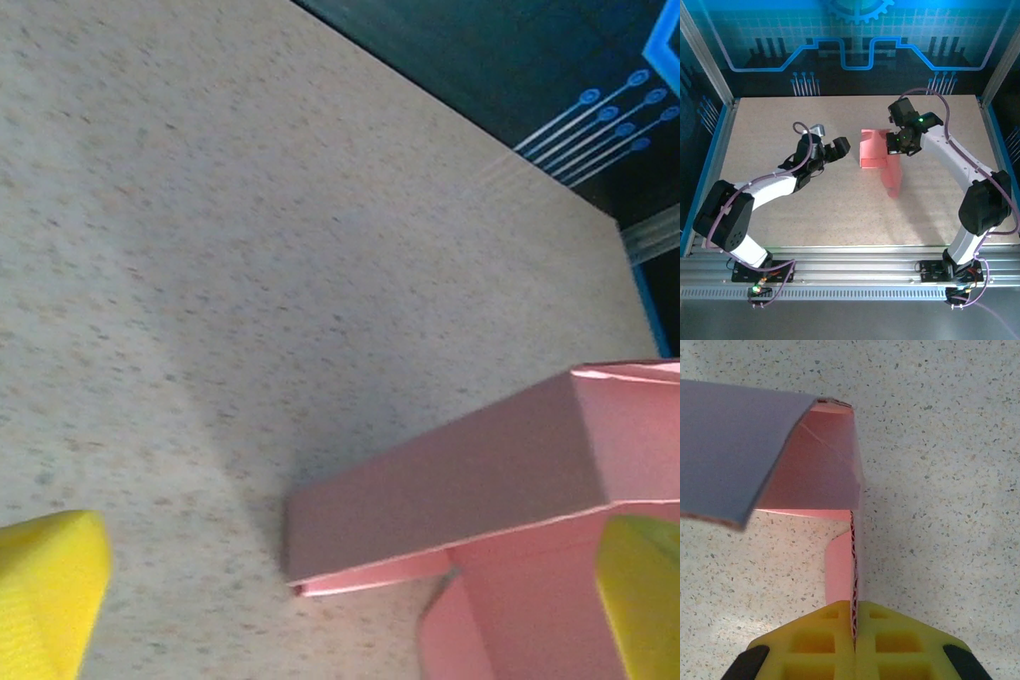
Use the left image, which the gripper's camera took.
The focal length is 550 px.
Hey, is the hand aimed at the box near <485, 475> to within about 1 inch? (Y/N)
N

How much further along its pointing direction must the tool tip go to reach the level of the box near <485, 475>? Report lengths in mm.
69 millimetres forward.

